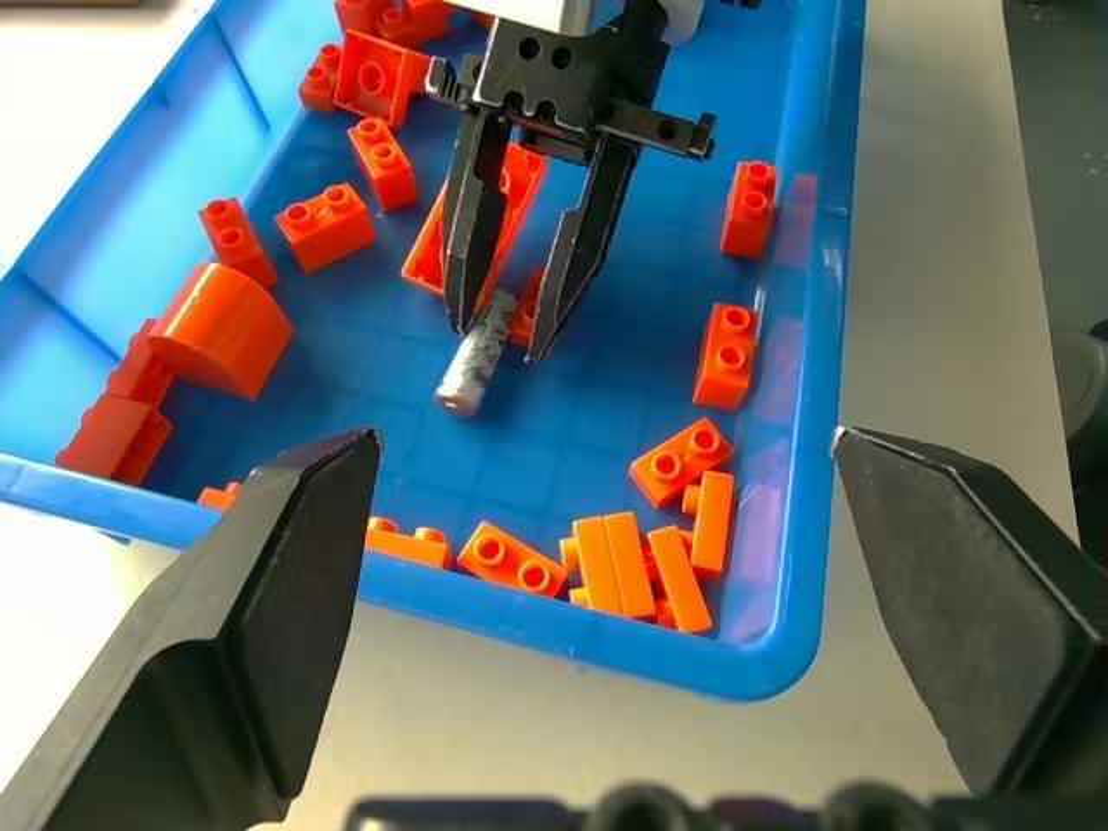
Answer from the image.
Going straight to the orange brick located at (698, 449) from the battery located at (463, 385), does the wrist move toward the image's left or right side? right
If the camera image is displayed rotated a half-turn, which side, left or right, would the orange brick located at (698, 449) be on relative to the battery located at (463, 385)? left
